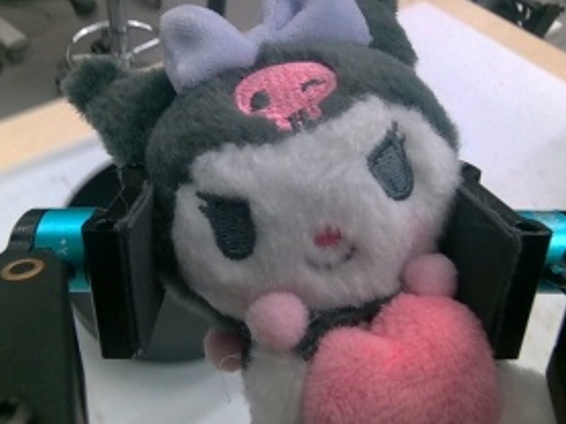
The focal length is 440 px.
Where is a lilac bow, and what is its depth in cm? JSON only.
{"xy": [311, 13], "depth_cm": 9.5}
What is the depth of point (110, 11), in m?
1.132
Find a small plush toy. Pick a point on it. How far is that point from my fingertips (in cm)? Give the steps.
Where the fingertips would meet: pixel (293, 209), depth ~ 11.4 cm
Small plush toy: pixel (287, 130), depth ~ 8.0 cm
Ahead = object depth - fingertip depth = 8.0 - 11.4 = -3.4 cm
Right of the fingertips ~ -0.4 cm
Down from the fingertips ~ -1.6 cm
Straight-line distance = sqrt(ahead**2 + right**2 + down**2) = sqrt((-3.4)**2 + (-0.4)**2 + (-1.6)**2) = 3.8 cm
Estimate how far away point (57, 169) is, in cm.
34.4
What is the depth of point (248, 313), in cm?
8.0
